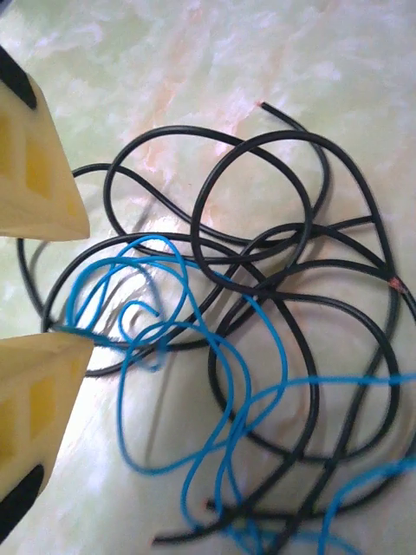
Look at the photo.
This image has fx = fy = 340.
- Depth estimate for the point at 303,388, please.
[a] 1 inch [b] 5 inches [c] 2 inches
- [b] 5 inches
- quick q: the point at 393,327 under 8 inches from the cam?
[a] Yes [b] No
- [a] Yes
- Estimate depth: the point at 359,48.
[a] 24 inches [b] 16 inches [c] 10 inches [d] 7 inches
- [d] 7 inches
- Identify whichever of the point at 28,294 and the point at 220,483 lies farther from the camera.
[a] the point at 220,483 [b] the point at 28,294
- [b] the point at 28,294
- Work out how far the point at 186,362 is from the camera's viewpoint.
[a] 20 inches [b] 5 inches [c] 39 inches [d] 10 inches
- [b] 5 inches
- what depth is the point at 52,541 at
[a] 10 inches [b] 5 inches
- [b] 5 inches
